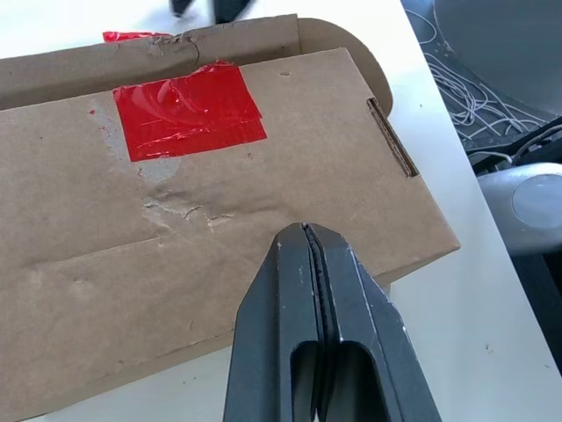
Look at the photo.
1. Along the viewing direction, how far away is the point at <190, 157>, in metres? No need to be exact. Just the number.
0.10
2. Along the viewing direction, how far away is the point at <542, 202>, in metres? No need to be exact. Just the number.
0.32
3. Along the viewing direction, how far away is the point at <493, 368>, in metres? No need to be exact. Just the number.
0.14
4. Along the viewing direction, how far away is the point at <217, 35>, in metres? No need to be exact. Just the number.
0.13
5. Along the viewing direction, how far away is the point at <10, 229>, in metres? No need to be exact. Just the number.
0.09
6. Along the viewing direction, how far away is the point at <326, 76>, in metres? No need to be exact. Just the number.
0.12
